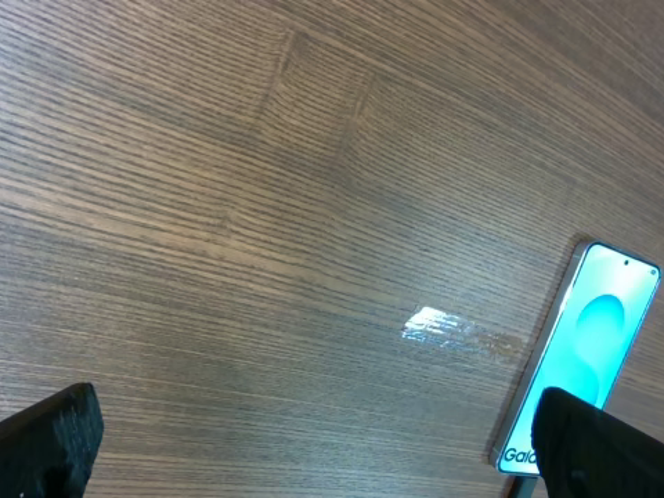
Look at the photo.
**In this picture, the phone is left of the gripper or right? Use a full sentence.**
Relative to my fingers, the phone is on my right.

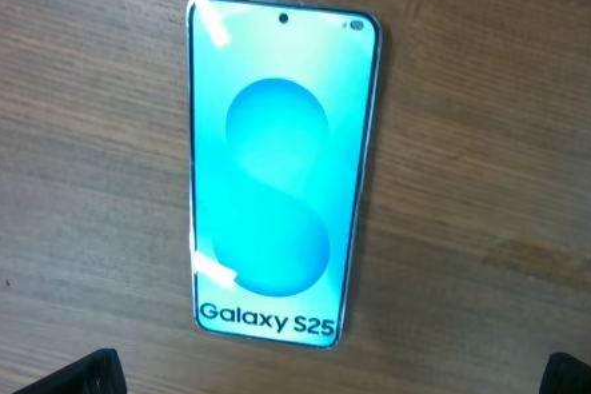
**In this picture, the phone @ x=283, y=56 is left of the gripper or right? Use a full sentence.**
Relative to my fingers, the phone is on my left.

